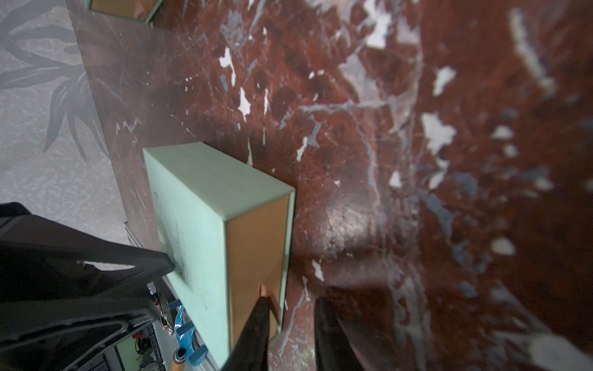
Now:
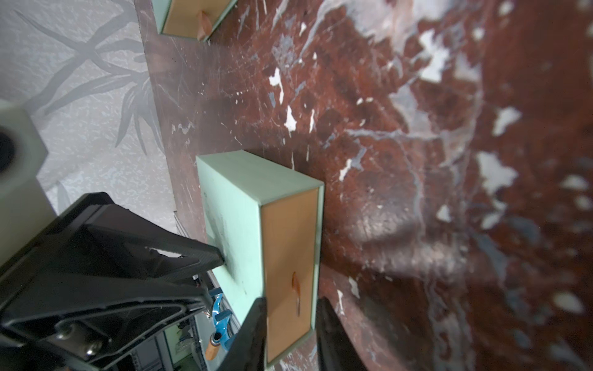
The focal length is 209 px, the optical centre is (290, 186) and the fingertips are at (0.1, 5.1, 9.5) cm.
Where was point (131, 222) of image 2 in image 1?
[54, 234]
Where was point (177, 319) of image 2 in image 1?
[118, 339]
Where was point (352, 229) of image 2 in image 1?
[313, 210]
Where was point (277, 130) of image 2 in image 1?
[231, 115]
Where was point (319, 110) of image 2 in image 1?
[272, 89]
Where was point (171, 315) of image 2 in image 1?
[110, 335]
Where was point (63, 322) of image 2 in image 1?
out of view
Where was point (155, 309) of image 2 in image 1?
[88, 331]
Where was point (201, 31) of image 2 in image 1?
[138, 7]
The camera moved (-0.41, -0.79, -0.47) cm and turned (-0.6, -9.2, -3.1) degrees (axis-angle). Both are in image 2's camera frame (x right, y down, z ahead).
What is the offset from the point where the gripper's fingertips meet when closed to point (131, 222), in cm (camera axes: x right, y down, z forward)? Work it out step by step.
Match in image 1: (54, 234)
Lens distortion: small
Corrected for the turn = (54, 234) rotated by (0.6, 9.2, 3.1) degrees = (118, 215)
Parallax in x = 118 - 131 = -13 px
Pixels from centre = 118 - 290 = -172 px
Depth = (focal length × move right - pixels from centre × move ahead) / parallax = (209 × (-0.41) - (-172) × (-0.47)) / (-13) = (-85.69 - 80.84) / (-13) = -166.53 / (-13) = 12.8 cm
Right of the camera = (x - centre x) × depth / focal length = (131 - 290) × 12.8 / 209 = -9.7 cm
Down from the camera = (y - centre y) × depth / focal length = (222 - 186) × 12.8 / 209 = 2.2 cm
From the fingertips = (right, down, depth) - fingertips = (-9.7, 2.2, 12.8) - (0.1, 5.1, 9.5) = (-9.8, -2.9, 3.3) cm
Would closing now pinch that exact spot? no
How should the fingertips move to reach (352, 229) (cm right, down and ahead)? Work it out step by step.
Match in image 1: (313, 210)
Lens distortion: small
Corrected for the turn = (313, 210) rotated by (0.6, 9.2, 3.1) degrees = (346, 211)
Parallax in y = 211 - 229 = -18 px
Pixels from centre = 211 - 186 = 25 px
Depth = (focal length × move down - pixels from centre × move ahead) / parallax = (209 × (-0.79) - 25 × (-0.47)) / (-18) = (-165.11 - (-11.75)) / (-18) = -153.36 / (-18) = 8.5 cm
Right of the camera ≈ 2.6 cm
Down from the camera ≈ 1.6 cm
From the fingertips = (right, down, depth) - fingertips = (2.6, 1.6, 8.5) - (0.1, 5.1, 9.5) = (2.5, -3.5, -1.0) cm
Would closing now pinch that exact spot? no
